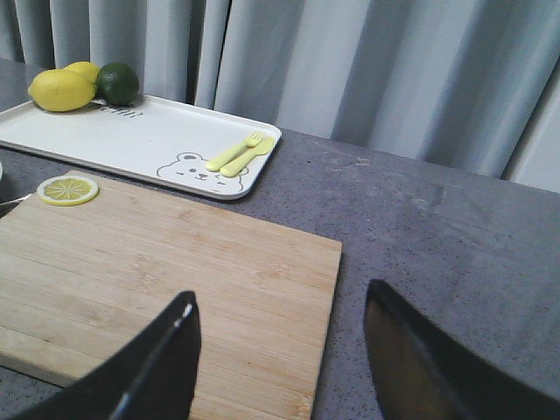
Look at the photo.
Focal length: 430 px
Prompt: Need the camera-distance difference: the spot at [408, 126] minus the spot at [153, 392]. I need it in millimetres. Return JSON.
Response: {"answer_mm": 687}

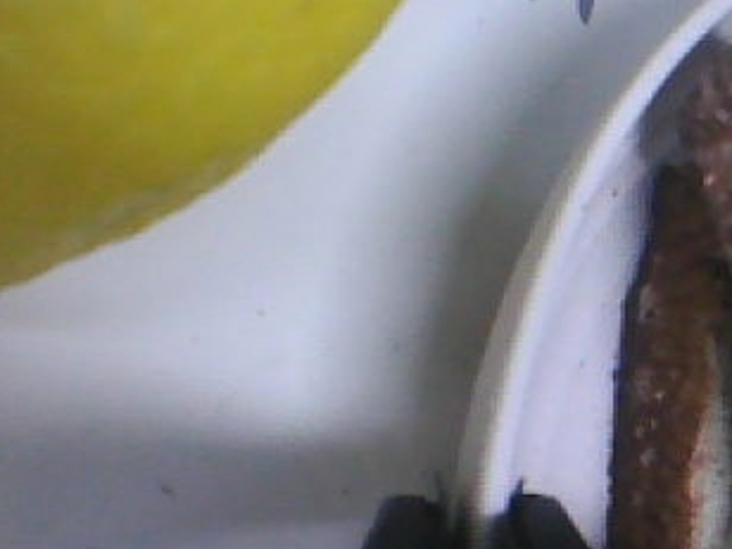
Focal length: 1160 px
Prompt: Need the camera-distance difference: the spot at [447, 279] minus the spot at [74, 314]. I need it in millimetres. Return JSON.
Response: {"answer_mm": 32}

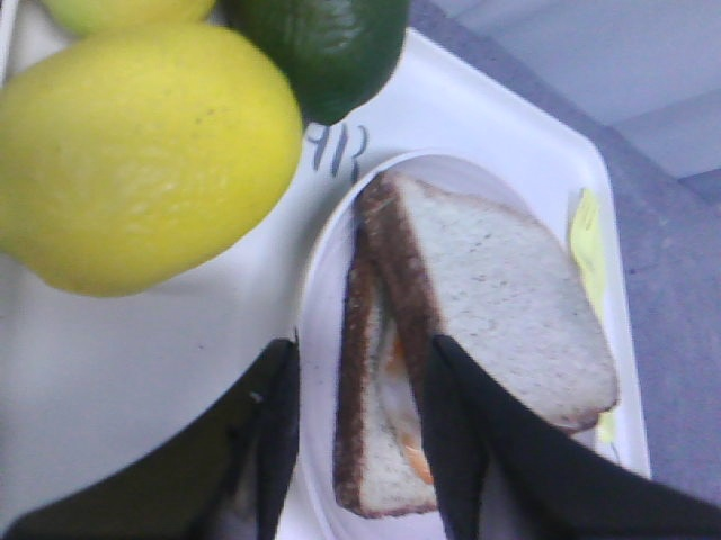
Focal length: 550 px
Prompt: Need the camera-distance difference: the spot at [330, 140] minus the spot at [398, 189]. I need it in millimetres. Return JSON.
Response: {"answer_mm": 33}

